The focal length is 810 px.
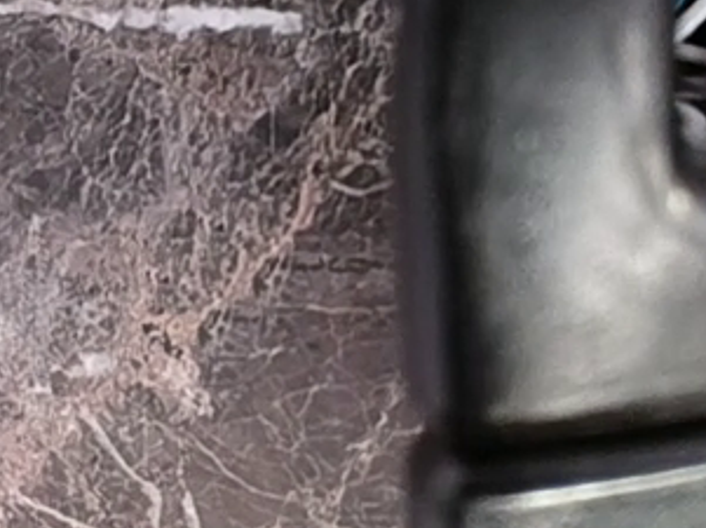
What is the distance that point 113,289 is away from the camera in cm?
18.9

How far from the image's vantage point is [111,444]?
0.204m

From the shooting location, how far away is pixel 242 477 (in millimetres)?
197

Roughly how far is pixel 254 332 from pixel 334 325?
1.9 centimetres

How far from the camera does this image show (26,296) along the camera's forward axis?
19.6 cm

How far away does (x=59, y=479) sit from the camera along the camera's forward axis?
21.3 cm

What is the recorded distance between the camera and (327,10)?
157mm

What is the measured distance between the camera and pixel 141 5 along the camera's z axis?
0.165 m

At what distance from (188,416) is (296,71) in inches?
3.48

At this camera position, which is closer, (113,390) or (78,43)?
(78,43)

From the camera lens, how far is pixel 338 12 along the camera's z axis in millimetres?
156

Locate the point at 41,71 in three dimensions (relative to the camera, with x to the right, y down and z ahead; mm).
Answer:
(-74, -42, 176)

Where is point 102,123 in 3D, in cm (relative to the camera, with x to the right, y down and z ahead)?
(-5.8, -3.0, 17.6)

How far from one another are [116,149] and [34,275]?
0.139 ft

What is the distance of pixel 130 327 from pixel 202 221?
3.5 centimetres

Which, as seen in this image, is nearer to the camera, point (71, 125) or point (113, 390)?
point (71, 125)

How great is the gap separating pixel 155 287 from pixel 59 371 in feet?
0.135

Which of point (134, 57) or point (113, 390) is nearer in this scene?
point (134, 57)

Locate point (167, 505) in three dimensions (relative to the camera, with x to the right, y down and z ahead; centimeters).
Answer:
(-5.0, 6.5, 20.7)

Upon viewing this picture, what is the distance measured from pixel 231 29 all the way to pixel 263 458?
10.1 cm

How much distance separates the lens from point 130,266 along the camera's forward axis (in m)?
0.185
